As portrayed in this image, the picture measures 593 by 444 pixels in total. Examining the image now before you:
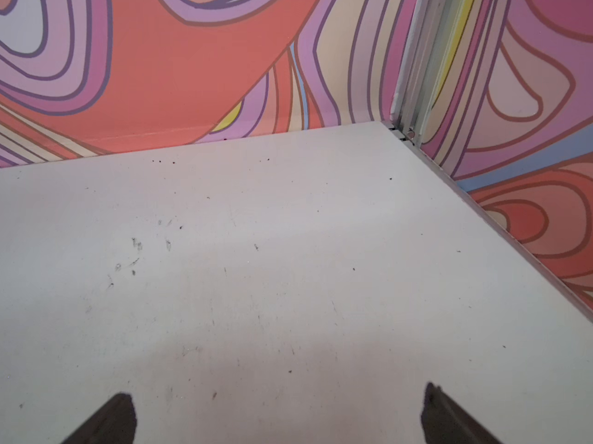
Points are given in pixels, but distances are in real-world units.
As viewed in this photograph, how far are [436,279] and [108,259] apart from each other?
25.4cm

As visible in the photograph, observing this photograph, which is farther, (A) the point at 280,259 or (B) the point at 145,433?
(A) the point at 280,259

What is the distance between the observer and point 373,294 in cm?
22.4

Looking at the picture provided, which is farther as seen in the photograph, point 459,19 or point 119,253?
point 459,19

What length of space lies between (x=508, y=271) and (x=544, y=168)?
123 mm

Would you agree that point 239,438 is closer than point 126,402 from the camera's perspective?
No

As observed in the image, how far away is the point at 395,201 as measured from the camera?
303 millimetres

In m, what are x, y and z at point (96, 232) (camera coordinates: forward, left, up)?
(0.260, 0.177, -0.009)

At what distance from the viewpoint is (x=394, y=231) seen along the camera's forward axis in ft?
0.896

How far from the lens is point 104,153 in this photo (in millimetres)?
387

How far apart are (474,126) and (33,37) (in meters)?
0.487

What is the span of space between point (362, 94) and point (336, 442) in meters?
0.400

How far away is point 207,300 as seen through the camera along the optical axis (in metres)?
0.213

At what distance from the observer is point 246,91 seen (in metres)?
0.396

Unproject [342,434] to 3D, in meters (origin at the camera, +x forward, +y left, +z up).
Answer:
(0.159, -0.023, -0.103)

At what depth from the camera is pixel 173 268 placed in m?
0.233

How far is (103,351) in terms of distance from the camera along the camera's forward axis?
0.181m

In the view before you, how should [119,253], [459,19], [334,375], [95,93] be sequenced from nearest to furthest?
[334,375], [119,253], [95,93], [459,19]

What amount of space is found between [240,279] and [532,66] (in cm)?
31.9

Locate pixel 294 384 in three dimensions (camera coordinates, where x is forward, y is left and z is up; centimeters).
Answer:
(17.5, 0.2, -8.8)

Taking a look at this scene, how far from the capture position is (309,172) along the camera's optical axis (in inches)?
13.21

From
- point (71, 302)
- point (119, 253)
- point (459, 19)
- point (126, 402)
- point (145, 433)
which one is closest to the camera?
point (126, 402)

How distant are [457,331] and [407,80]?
0.339 metres
